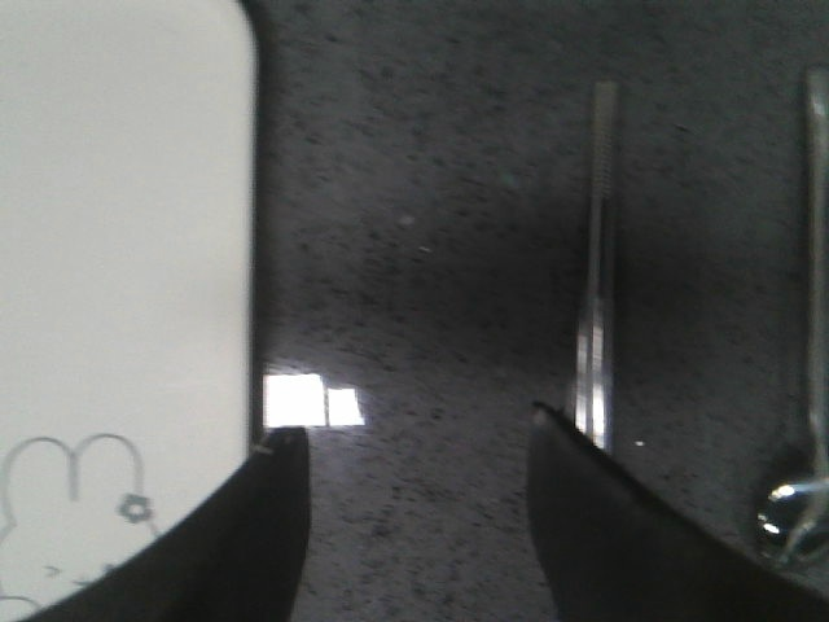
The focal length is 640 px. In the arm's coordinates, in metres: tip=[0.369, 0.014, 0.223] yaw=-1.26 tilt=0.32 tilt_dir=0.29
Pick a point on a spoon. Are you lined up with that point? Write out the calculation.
Spoon: at (793, 517)
Spot straight below the gripper: (421, 372)
Gap right in the image ≈ 0.134 m
Gap up in the image ≈ -0.057 m
Image right, in the arm's axes = (cos(yaw), sin(yaw)) = (cos(-1.26), sin(-1.26)) = (0.306, -0.952)
Image up, in the arm's axes = (-sin(yaw), cos(yaw)) = (0.952, 0.306)
Move = gap right × image right + gap up × image up = 0.134 × (0.306, -0.952) + (-0.057) × (0.952, 0.306) = (-0.013, -0.145) m
New position = tip + move = (0.369, 0.014) + (-0.013, -0.145) = (0.356, -0.131) m
Length of the move = √((-0.013)² + (-0.145)²) = 0.146 m
Lined up (within 0.02 m)? 0.146 ≥ 0.02, so no
